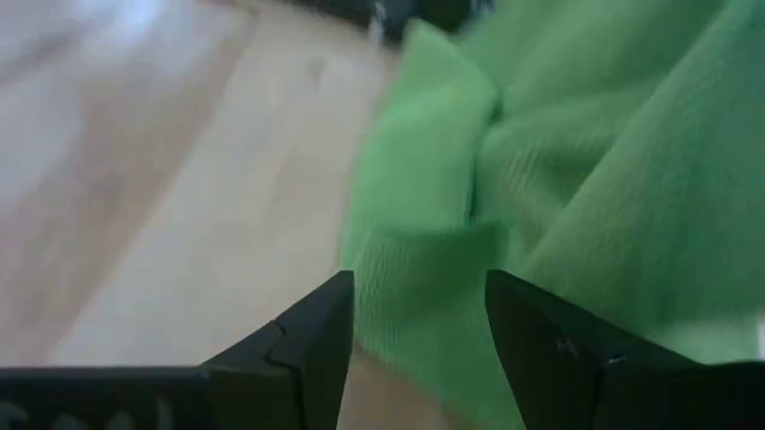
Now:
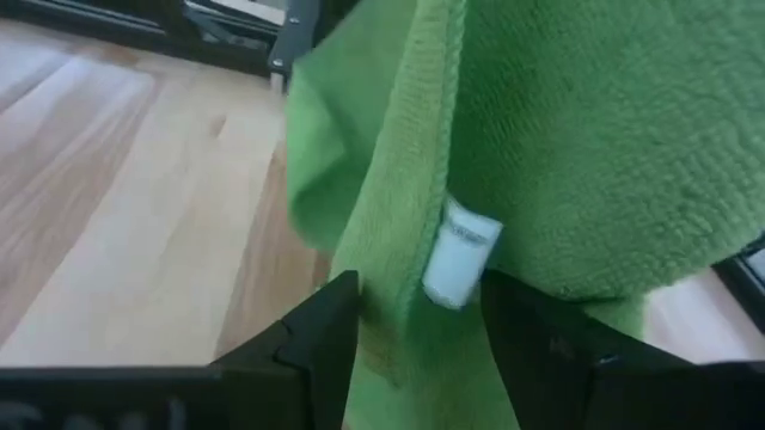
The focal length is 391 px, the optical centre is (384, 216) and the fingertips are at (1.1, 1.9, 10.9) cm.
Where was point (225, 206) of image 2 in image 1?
[327, 153]
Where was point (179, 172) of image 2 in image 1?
[277, 118]
